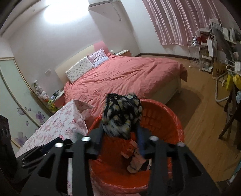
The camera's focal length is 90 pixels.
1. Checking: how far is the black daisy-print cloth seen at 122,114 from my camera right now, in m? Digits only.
0.100
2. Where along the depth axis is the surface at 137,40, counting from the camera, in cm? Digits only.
260.0
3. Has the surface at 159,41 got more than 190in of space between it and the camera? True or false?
false
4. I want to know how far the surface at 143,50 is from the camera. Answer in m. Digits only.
2.758
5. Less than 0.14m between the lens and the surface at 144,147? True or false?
true
